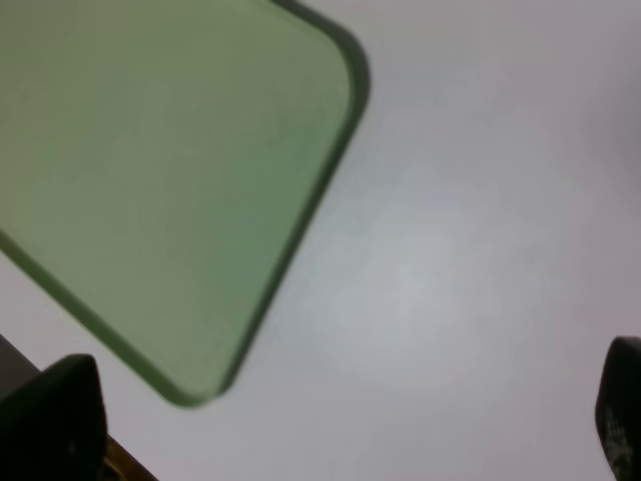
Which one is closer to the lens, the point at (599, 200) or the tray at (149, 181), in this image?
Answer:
the point at (599, 200)
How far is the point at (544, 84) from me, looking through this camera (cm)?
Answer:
29.4 cm
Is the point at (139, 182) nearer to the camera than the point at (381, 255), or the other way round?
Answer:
the point at (381, 255)
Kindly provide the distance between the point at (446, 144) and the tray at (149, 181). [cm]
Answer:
20.6 cm
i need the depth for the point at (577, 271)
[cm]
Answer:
30.0 cm
